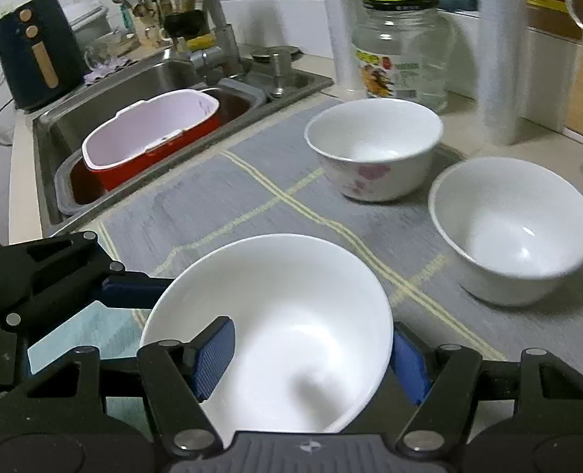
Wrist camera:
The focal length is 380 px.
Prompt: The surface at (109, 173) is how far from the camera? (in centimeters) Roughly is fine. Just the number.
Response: 44

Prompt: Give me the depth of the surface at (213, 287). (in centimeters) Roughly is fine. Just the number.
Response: 18

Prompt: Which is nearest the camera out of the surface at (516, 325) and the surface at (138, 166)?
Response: surface at (516, 325)

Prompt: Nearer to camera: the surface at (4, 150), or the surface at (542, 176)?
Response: surface at (542, 176)

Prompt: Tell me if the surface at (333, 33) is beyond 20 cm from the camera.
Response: Yes

